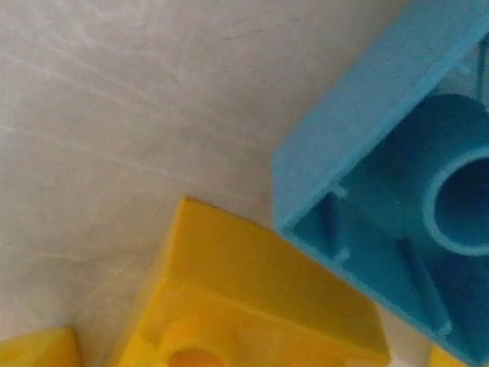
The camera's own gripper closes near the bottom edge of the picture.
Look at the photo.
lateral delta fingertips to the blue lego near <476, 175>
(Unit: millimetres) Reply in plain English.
The lateral shift required before the jaws line up with the blue lego near <476, 175> is 26 mm to the right.
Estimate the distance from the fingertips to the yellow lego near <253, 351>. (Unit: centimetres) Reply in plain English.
The yellow lego near <253, 351> is located 2.8 cm from the end effector's fingertips.
